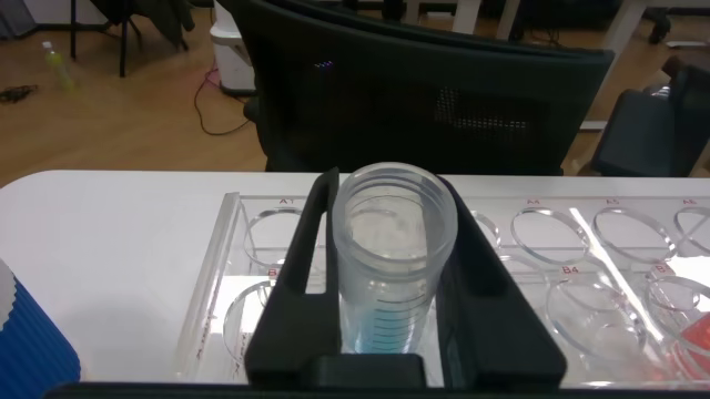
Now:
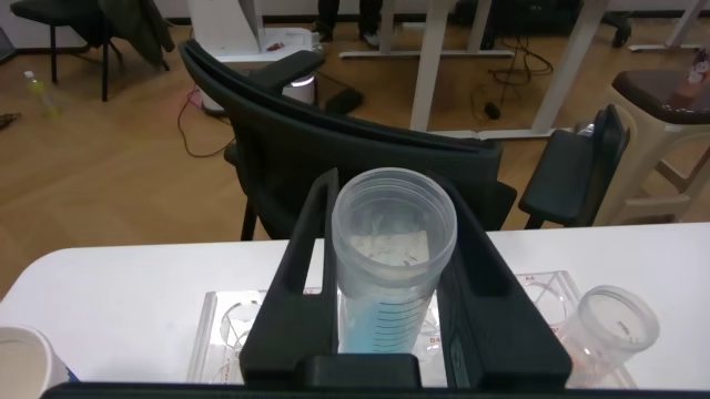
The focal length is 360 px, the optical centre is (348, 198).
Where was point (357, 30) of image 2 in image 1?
[381, 17]
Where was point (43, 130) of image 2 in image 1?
[59, 102]
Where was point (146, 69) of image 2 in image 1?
[165, 47]
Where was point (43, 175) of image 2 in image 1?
[56, 146]
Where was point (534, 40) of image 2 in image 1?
[565, 33]
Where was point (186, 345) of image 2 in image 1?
[193, 280]
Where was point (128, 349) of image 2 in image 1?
[117, 281]
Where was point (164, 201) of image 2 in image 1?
hidden
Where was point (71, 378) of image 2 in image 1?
[22, 289]
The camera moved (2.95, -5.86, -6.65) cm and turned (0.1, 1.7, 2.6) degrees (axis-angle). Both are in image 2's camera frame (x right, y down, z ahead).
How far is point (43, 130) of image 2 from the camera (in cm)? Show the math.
In image 1: (59, 102)
Lens distortion: small
With the camera's turn undone = (59, 102) rotated by (-0.1, -1.7, -2.6) degrees = (37, 114)
Shift in y = 114 - 130 = -16 px
Pixels from centre = 114 - 198 = -84 px
Depth = (focal length * move down - pixels from centre * move ahead) / shift = (360 * (-5.86) - (-84) * (-6.65)) / (-16) = (-2109.6 - 558.6) / (-16) = -2668.2 / (-16) = 166.8 cm
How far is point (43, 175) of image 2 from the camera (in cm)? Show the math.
In image 1: (56, 146)
Lens distortion: small
With the camera's turn undone = (56, 146) rotated by (-0.1, -1.7, -2.6) degrees = (36, 159)
Shift in y = 159 - 175 = -16 px
Pixels from centre = 159 - 198 = -39 px
Depth = (focal length * move down - pixels from centre * move ahead) / shift = (360 * (-5.86) - (-39) * (-6.65)) / (-16) = (-2109.6 - 259.35) / (-16) = -2368.95 / (-16) = 148.1 cm
